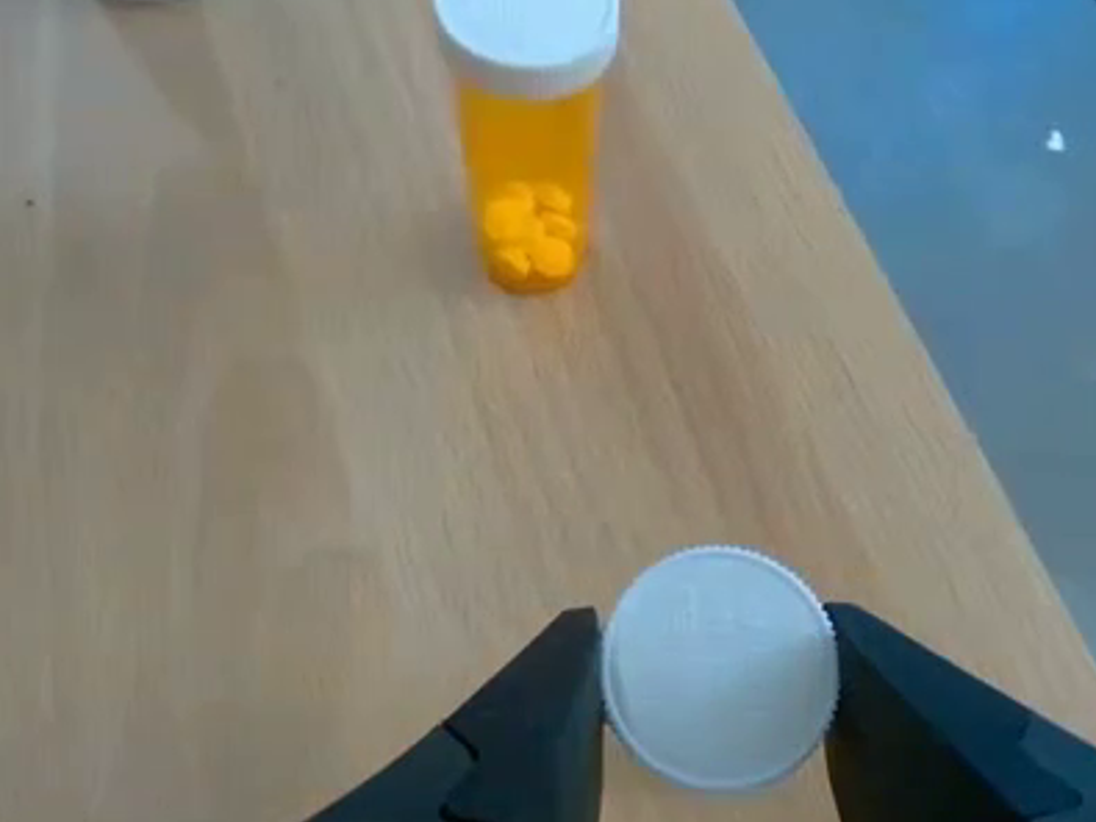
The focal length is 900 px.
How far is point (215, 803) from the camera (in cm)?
14.3
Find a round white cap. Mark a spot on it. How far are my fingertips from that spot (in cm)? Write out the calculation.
Where the fingertips would meet: pixel (720, 644), depth ~ 10.9 cm
Round white cap: pixel (717, 637), depth ~ 9.7 cm
Forward = object depth - fingertip depth = 9.7 - 10.9 = -1.2 cm
Right of the fingertips ~ -0.2 cm
Down from the fingertips ~ -0.3 cm
Distance = sqrt(forward**2 + right**2 + down**2) = sqrt((-1.2)**2 + (-0.2)**2 + (-0.3)**2) = 1.3 cm
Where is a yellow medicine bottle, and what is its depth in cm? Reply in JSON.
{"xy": [525, 34], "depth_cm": 12.5}
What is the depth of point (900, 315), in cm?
18.7
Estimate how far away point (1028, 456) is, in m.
1.292
